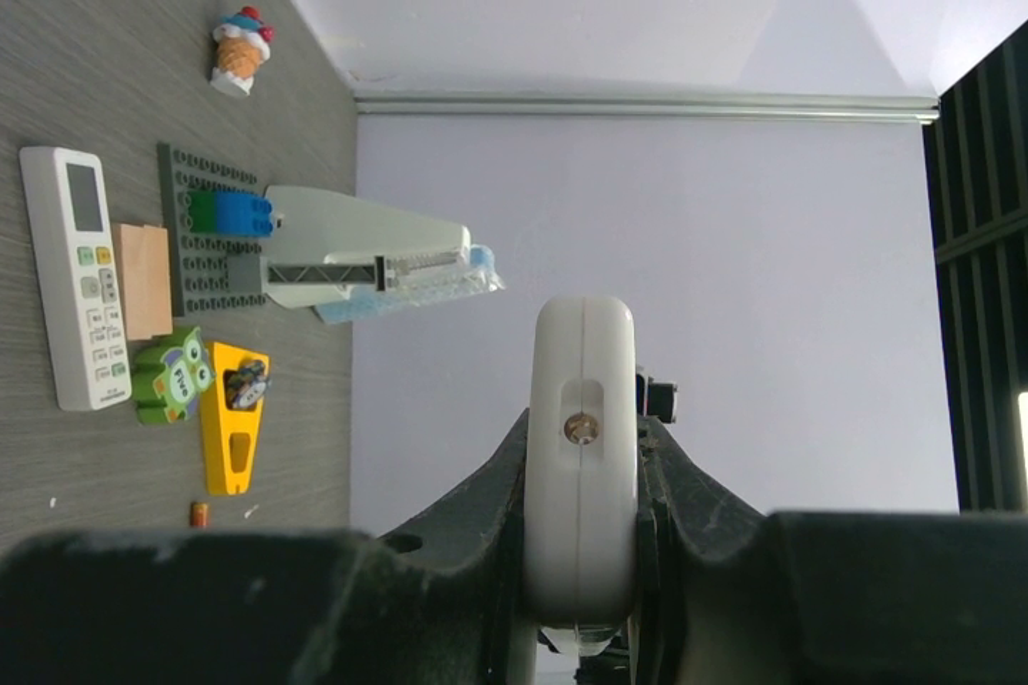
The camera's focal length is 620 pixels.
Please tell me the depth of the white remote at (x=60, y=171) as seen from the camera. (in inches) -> around 13.2in
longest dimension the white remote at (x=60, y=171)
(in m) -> around 0.148m
